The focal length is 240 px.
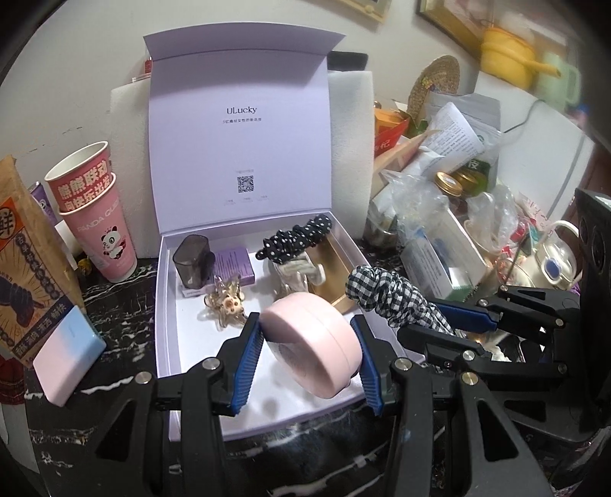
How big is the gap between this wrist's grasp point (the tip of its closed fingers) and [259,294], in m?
0.153

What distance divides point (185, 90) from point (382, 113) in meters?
0.442

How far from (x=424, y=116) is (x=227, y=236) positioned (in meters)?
0.513

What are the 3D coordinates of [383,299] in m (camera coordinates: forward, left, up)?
(0.129, -0.046, -0.024)

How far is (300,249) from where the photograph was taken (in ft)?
0.799

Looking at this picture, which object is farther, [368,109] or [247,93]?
[368,109]

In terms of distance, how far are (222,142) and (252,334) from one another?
0.740ft

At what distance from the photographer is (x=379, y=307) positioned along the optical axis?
0.431 feet

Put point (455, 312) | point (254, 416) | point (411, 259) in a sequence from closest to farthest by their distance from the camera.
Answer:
point (455, 312) → point (254, 416) → point (411, 259)

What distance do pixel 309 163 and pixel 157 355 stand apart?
0.267 metres

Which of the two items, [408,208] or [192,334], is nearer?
[192,334]

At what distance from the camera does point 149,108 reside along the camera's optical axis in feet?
0.600

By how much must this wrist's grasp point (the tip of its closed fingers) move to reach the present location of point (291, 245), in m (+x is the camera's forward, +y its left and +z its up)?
(0.101, 0.012, 0.048)

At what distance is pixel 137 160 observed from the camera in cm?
21.0

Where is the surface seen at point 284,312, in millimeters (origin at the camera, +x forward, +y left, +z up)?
(89, 8, -21)

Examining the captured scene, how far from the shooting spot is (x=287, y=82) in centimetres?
22.8

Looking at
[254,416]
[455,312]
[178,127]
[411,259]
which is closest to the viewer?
[455,312]

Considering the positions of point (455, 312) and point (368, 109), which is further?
point (368, 109)

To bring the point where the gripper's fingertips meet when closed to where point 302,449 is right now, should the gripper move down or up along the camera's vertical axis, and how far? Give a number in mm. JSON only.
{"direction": "down", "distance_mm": 140}

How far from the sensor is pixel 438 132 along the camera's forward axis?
1.161ft

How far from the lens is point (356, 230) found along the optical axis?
0.344m

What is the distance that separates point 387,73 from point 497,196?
471 mm

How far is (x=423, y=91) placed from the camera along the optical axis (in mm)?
391

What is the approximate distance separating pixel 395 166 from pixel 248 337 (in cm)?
32.6

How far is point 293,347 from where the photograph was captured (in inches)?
3.51

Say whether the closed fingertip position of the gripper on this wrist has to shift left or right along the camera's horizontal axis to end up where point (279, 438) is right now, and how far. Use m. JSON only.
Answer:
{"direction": "left", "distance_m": 0.022}

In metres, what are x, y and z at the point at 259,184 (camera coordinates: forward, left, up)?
(0.267, 0.054, 0.089)
